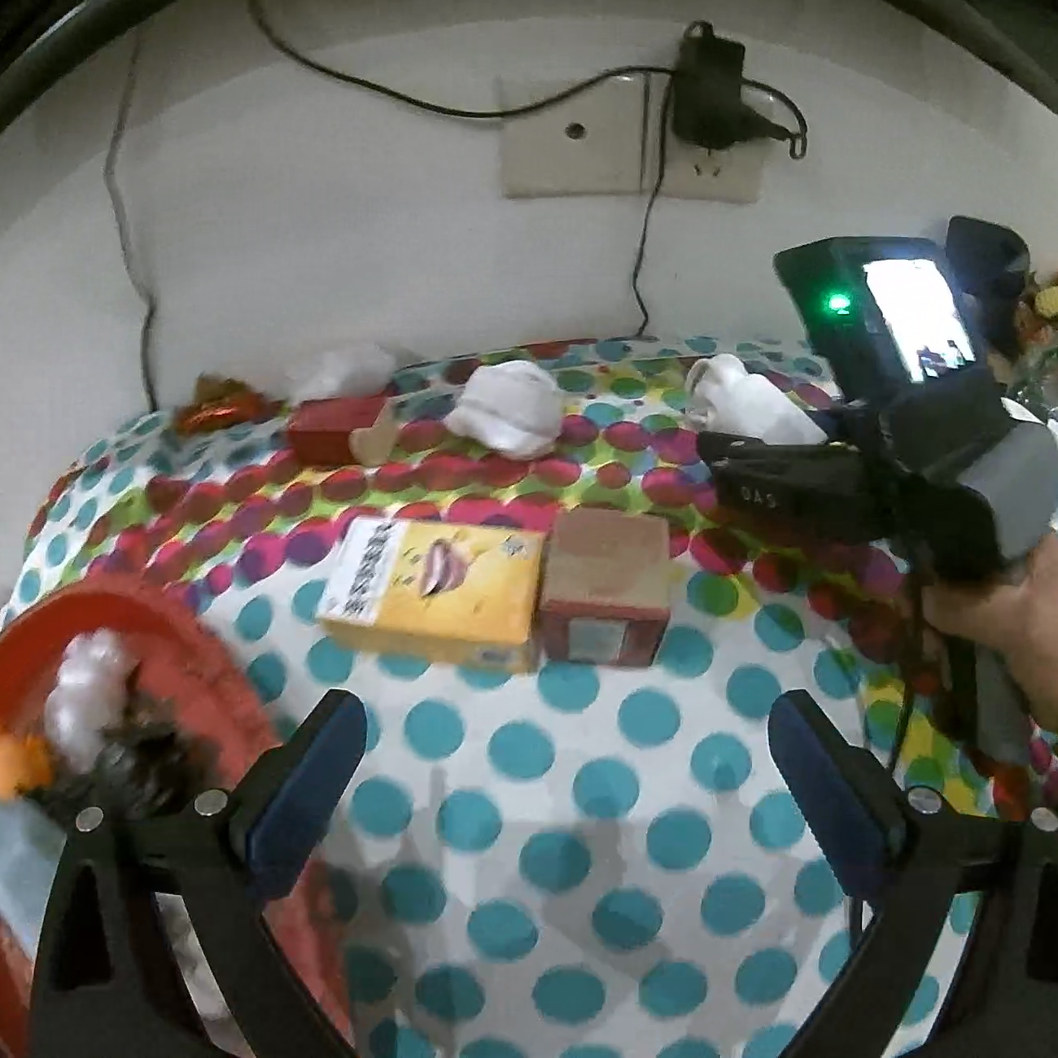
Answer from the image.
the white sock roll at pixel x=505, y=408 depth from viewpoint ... 24.3 cm
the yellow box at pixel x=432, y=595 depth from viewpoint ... 18.4 cm
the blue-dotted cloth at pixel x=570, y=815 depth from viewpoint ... 16.4 cm
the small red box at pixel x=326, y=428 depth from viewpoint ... 24.9 cm
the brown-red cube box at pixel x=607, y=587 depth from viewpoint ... 17.1 cm
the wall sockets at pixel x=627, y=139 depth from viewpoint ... 22.3 cm
